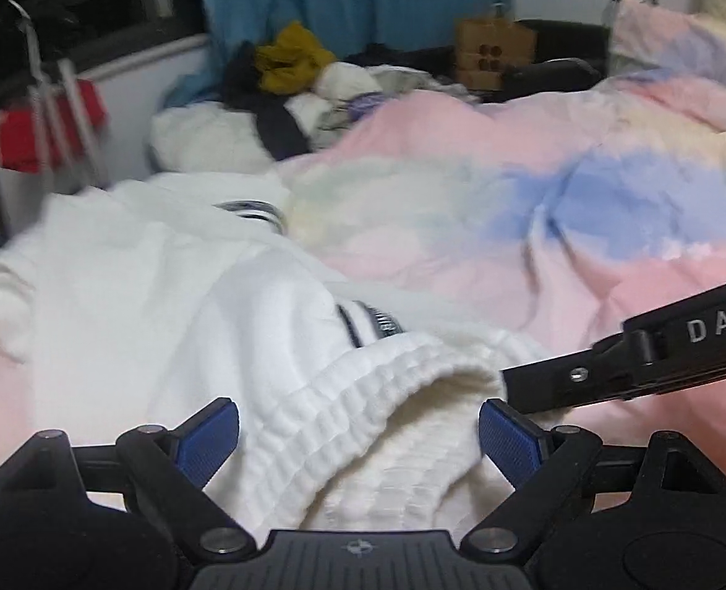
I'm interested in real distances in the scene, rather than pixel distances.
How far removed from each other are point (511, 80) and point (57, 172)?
1.437 meters

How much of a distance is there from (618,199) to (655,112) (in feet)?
1.405

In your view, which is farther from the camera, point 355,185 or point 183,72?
point 183,72

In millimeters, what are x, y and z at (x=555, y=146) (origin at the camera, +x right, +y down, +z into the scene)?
(278, -215, 607)

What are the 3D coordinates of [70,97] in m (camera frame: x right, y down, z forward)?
(-0.854, -0.578, 1.068)

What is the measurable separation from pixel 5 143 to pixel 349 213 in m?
1.315

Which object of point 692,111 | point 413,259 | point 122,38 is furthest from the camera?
point 122,38

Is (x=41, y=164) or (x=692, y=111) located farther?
(x=41, y=164)

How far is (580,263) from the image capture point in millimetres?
364

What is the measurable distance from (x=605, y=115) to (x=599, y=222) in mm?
416

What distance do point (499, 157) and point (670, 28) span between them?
1007 mm

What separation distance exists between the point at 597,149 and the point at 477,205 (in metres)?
0.256

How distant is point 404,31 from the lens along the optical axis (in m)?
1.713

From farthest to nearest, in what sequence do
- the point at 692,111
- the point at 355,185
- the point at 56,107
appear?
the point at 56,107, the point at 692,111, the point at 355,185

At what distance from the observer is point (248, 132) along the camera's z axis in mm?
1179

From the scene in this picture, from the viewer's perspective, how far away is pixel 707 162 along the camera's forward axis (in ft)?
1.851

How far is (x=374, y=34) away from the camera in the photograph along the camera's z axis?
166.4 centimetres

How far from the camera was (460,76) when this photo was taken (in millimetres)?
1723

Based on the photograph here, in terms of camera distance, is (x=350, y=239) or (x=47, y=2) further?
(x=47, y=2)

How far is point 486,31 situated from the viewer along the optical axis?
5.208ft

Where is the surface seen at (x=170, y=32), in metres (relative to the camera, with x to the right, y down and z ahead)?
(-0.738, -1.006, 1.459)

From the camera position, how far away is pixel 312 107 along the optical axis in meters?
1.218

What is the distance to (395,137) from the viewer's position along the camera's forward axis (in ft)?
2.196
